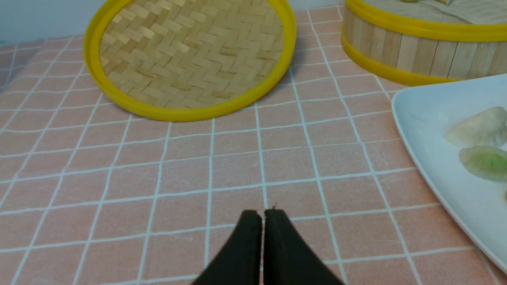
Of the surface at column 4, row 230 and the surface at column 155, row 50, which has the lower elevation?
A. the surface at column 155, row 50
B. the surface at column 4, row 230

B. the surface at column 4, row 230

